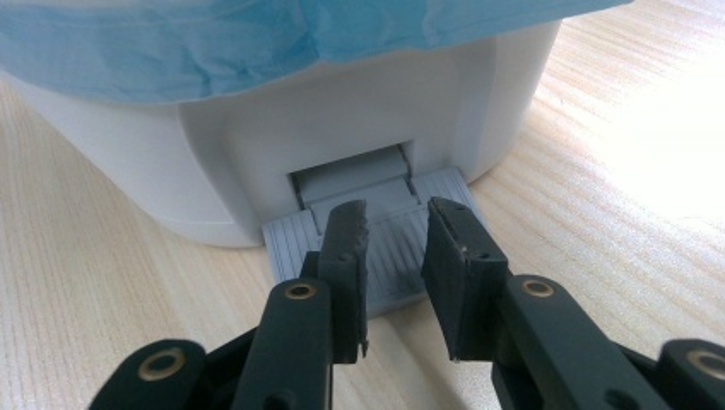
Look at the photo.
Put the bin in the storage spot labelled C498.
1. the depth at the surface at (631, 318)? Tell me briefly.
11.2 cm from the camera.
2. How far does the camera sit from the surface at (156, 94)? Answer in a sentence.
That's 6.4 cm.
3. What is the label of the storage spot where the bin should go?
The bin should go in the storage spot labelled C498.
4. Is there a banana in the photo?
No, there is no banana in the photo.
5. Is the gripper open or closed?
The gripper is open, with a gap between its two jaws.
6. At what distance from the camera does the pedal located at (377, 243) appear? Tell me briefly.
10.6 cm from the camera.
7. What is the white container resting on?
The white container is resting on a light surface with a wood-grain look.
